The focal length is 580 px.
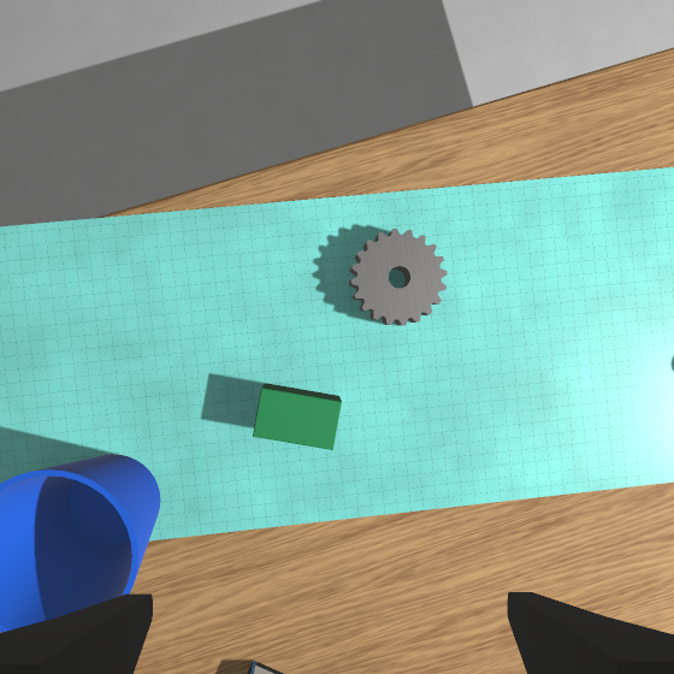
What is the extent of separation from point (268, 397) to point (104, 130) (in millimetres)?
950

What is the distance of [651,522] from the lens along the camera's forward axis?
1.286ft

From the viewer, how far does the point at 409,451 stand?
383mm

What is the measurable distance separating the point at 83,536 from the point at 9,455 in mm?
71

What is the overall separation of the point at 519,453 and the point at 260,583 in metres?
0.192

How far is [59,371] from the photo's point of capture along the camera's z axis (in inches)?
14.63

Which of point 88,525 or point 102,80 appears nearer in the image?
point 88,525

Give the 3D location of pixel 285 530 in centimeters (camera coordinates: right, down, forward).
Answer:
(-3.4, 12.7, 38.1)

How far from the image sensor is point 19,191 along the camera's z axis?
3.577 feet

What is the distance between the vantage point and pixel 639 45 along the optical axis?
1.138 m

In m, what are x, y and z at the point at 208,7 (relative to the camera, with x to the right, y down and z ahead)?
(-0.244, -0.625, 1.100)

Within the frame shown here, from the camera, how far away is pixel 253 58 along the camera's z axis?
110.5cm

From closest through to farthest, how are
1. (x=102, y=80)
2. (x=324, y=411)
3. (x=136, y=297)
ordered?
(x=324, y=411) → (x=136, y=297) → (x=102, y=80)

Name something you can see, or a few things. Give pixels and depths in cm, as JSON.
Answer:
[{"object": "gear", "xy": [413, 271], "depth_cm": 35.9}, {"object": "block", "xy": [297, 417], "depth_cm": 34.8}, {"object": "cup", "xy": [72, 536], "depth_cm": 36.2}]

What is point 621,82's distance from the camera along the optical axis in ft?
1.265

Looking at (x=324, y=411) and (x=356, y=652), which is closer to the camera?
(x=324, y=411)

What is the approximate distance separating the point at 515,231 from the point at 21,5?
114.0cm

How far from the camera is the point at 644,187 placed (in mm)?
386
